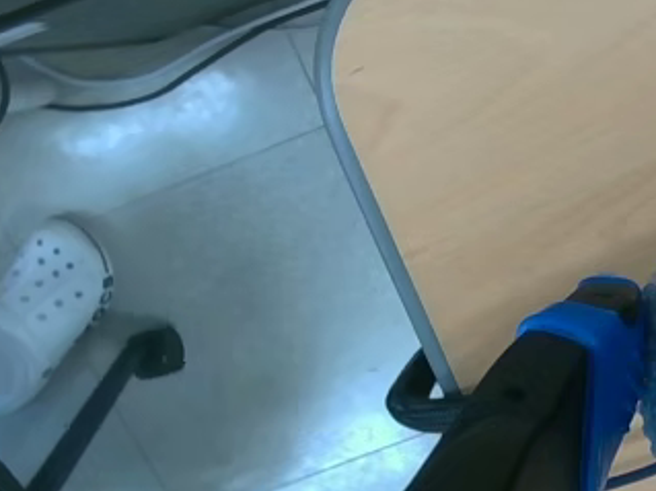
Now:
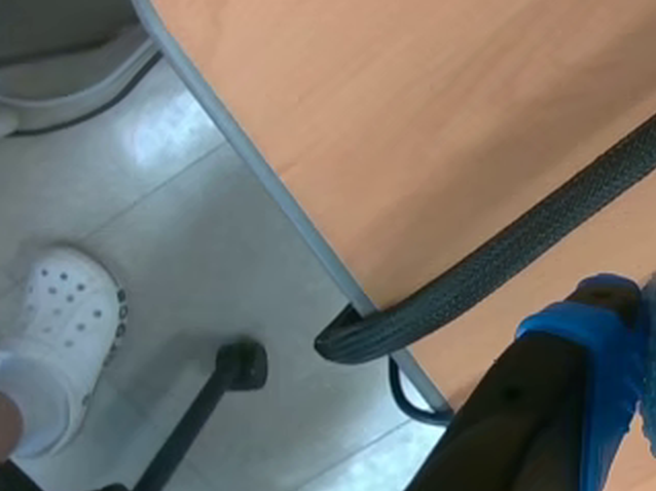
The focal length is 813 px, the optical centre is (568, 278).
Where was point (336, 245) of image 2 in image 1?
[437, 328]
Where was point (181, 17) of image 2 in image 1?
[355, 113]
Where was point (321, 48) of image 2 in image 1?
[469, 162]
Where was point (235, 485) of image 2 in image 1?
[185, 486]
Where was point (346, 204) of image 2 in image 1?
[455, 295]
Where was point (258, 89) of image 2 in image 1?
[405, 185]
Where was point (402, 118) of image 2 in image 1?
[522, 232]
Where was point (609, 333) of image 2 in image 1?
on the gripper
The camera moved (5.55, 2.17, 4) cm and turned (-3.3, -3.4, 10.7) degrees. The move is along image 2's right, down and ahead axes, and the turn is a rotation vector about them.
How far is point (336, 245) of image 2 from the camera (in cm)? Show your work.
Match in image 1: (437, 328)
Lens distortion: small
Without the rotation = (437, 328) rotated by (3.3, 3.4, -10.7) degrees = (493, 300)
Shift in x = 493 - 336 = 157 px
Pixels from centre = 493 - 568 = -75 px
Depth = (focal length · move right - pixels from centre · move ahead) / shift = (813 · 5.55 - (-75) · 4) / 157 = (4512.15 - (-300)) / 157 = 4812.15 / 157 = 30.7 cm
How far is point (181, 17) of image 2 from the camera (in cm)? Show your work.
Match in image 1: (355, 113)
Lens distortion: small
Without the rotation = (355, 113) rotated by (3.3, 3.4, -10.7) degrees = (372, 105)
Shift in x = 372 - 181 = 191 px
Pixels from centre = 372 - 568 = -196 px
Depth = (focal length · move right - pixels from centre · move ahead) / shift = (813 · 5.55 - (-196) · 4) / 191 = (4512.15 - (-784)) / 191 = 5296.15 / 191 = 27.7 cm
